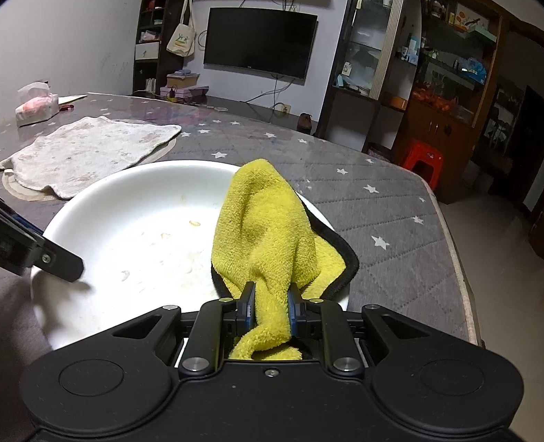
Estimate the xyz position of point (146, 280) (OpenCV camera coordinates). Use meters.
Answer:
(-0.093, 0.044, 0.171)

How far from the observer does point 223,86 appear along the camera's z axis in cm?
226.2

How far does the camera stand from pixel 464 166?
72.06 inches

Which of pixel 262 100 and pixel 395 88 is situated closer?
pixel 395 88

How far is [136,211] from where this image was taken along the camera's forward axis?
0.697 feet

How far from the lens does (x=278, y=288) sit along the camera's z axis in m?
0.127

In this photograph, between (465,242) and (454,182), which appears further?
(454,182)

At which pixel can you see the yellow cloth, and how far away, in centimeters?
(268, 235), 15.1 centimeters

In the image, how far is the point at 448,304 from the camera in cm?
20.5

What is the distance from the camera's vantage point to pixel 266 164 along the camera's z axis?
0.189 metres

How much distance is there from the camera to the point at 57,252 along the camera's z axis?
0.364 ft

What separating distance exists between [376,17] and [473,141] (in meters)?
1.331

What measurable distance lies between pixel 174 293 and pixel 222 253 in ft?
0.162

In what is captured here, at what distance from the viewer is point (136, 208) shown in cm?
21.2

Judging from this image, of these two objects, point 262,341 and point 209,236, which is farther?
point 209,236

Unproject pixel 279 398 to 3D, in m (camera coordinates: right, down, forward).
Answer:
(0.002, 0.037, 0.044)

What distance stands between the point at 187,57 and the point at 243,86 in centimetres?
73.3

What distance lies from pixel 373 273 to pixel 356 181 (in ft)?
0.655
